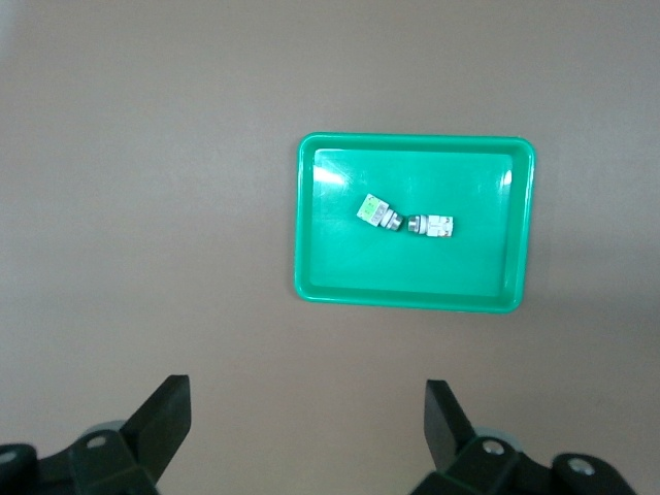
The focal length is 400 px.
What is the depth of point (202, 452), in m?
0.69
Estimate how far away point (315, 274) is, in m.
0.63
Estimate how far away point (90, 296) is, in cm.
67.4
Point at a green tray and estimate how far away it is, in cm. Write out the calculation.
Location: (475, 180)
Opposite edges: (297, 216), (528, 225)
Span in the image = √((528 − 297)² + (225 − 216)²) = 231 px
True span ≈ 33.6 cm
Depth = focal length × true span / span in the image = 400 × 33.6 / 231 = 58.2 cm
